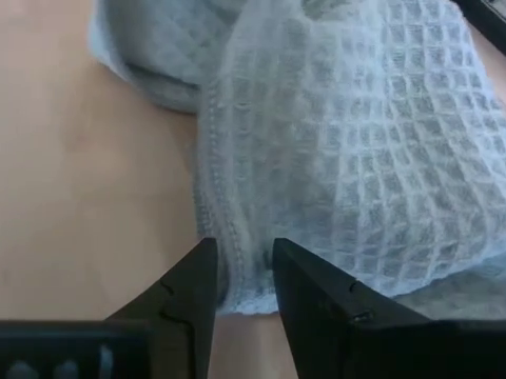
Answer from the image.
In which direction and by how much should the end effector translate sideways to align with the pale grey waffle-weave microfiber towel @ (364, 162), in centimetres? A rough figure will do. I'd say 4 centimetres right.
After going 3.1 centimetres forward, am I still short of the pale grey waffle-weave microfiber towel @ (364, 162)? nope
